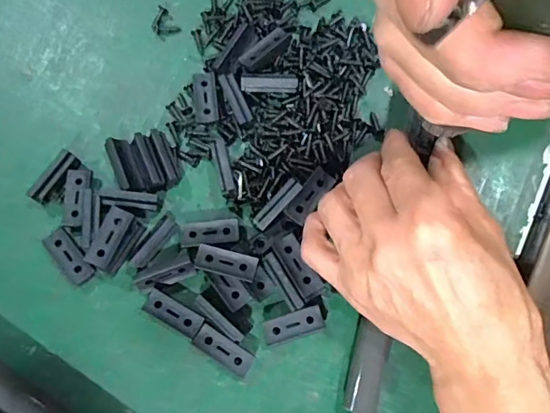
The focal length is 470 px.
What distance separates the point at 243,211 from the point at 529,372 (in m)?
0.168

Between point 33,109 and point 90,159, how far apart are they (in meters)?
0.052

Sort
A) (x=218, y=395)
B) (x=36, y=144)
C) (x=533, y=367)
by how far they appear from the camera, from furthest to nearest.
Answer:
1. (x=36, y=144)
2. (x=218, y=395)
3. (x=533, y=367)

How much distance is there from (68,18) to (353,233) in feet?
0.804

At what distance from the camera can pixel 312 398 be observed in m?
0.266

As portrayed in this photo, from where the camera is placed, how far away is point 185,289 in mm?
278

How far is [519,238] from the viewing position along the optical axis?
0.917ft

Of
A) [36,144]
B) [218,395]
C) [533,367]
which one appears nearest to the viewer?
[533,367]

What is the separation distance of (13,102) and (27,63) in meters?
0.029

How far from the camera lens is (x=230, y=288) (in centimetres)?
27.2

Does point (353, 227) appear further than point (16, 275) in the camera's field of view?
No

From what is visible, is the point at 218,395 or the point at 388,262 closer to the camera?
the point at 388,262

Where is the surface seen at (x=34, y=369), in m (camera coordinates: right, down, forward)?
(-0.136, 0.092, 0.269)

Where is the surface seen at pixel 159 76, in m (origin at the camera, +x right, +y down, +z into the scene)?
(-0.076, -0.085, 0.312)

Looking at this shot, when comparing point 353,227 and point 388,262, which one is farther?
point 353,227

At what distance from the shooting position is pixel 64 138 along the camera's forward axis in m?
0.302

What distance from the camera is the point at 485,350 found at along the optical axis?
0.206 m

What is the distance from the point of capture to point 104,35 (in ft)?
1.047

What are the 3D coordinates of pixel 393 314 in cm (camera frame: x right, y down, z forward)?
(5.6, 5.1, 22.4)

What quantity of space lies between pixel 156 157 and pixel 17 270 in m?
0.105

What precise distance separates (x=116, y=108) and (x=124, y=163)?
0.139ft

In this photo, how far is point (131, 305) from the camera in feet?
0.906

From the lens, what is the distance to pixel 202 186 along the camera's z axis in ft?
0.967
